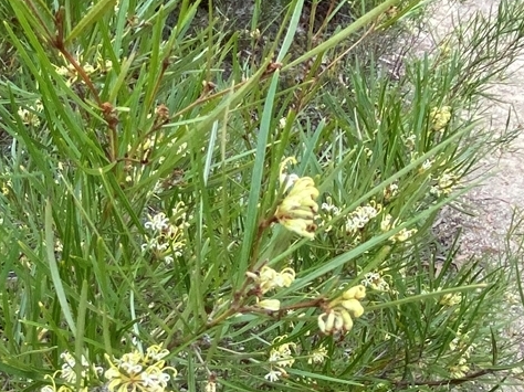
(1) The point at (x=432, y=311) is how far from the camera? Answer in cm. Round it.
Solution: 97 cm, roughly.
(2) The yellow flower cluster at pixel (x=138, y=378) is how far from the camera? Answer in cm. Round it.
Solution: 64 cm, roughly.
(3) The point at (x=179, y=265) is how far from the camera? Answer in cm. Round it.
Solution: 74 cm, roughly.
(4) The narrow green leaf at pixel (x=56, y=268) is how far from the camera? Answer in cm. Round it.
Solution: 61 cm, roughly.
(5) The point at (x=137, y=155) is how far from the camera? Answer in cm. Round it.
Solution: 67 cm, roughly.
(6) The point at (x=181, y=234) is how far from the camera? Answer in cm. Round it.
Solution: 76 cm, roughly.
